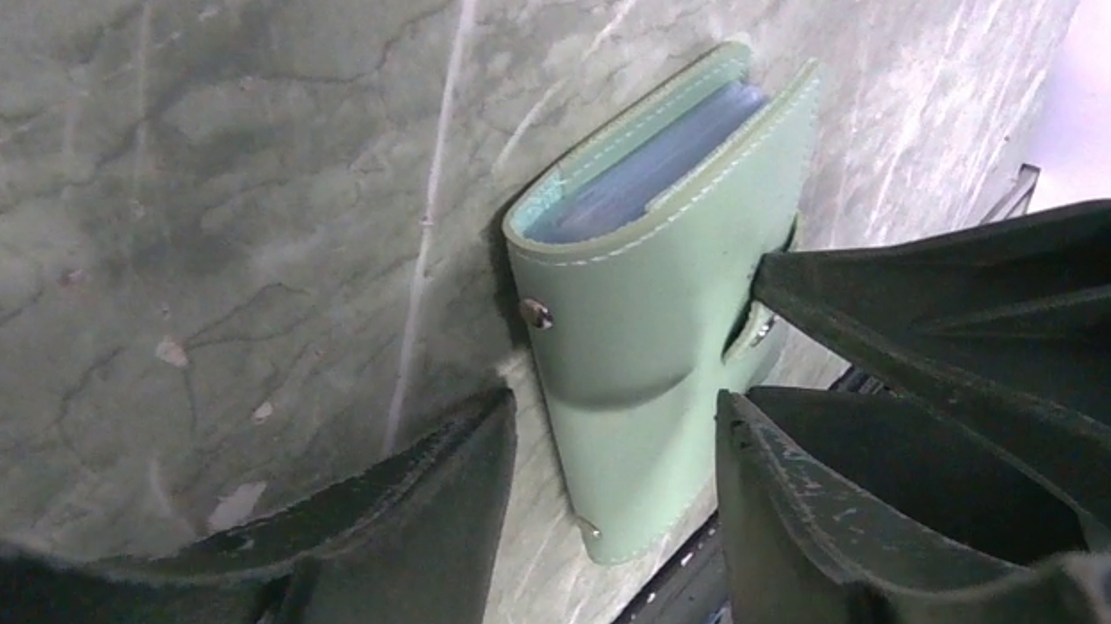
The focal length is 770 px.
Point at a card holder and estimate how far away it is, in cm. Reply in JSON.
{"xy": [653, 334], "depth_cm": 14.1}
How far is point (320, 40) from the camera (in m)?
0.093
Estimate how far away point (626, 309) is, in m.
0.133
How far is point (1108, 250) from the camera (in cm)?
15.7
